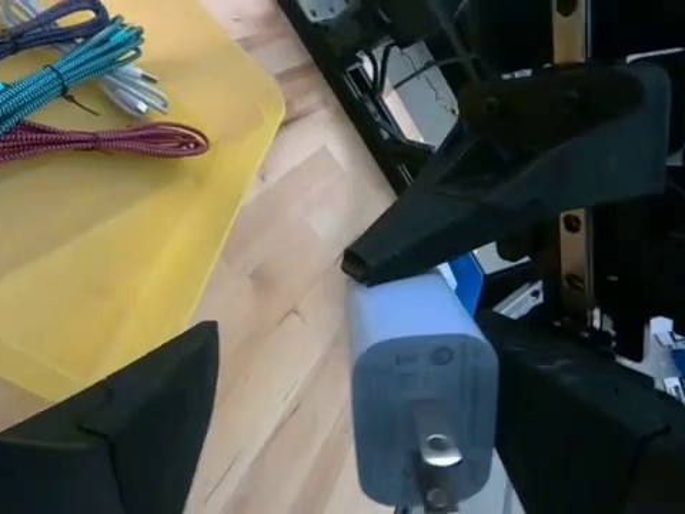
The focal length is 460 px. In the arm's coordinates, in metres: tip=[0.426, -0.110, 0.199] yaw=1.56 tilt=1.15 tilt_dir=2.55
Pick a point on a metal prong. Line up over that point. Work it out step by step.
Metal prong: at (438, 456)
Going straight down, the gripper lands at: (14, 431)
Gap right in the picture ≈ -0.003 m
Gap up in the picture ≈ -0.027 m
Picture right, in the arm's axes = (cos(yaw), sin(yaw)) = (cos(1.56), sin(1.56)) = (0.011, 1.000)
Picture up, in the arm's axes = (-sin(yaw), cos(yaw)) = (-1.000, 0.011)
Move = gap right * picture right + gap up * picture up = -0.003 * (0.011, 1.000) + (-0.027) * (-1.000, 0.011) = (0.027, -0.003) m
Target = tip + move = (0.426, -0.110) + (0.027, -0.003) = (0.453, -0.113) m
Distance to move = sqrt(0.027^2 + (-0.003)^2) = 0.027 m
Already lined up (within 0.02 m)? 0.027 >= 0.02, so no
